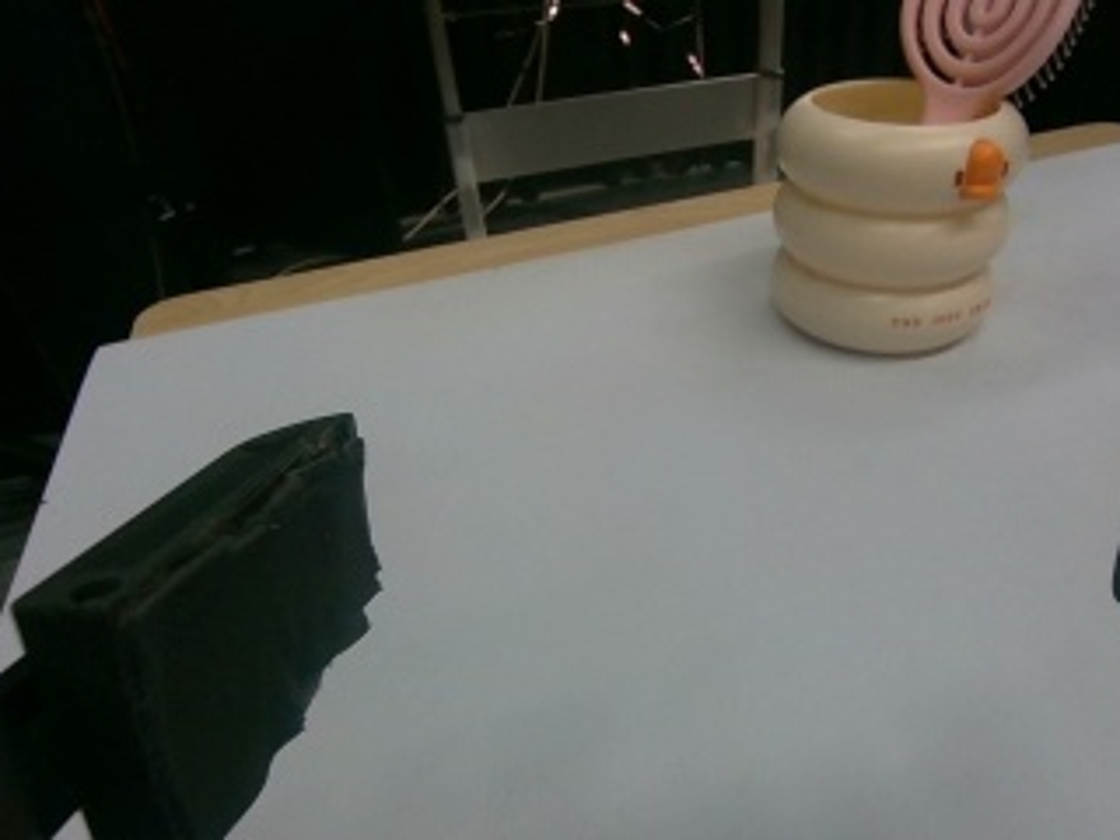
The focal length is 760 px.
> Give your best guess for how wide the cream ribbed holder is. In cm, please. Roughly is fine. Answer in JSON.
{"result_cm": 10}
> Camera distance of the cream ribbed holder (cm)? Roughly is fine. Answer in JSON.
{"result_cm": 30}
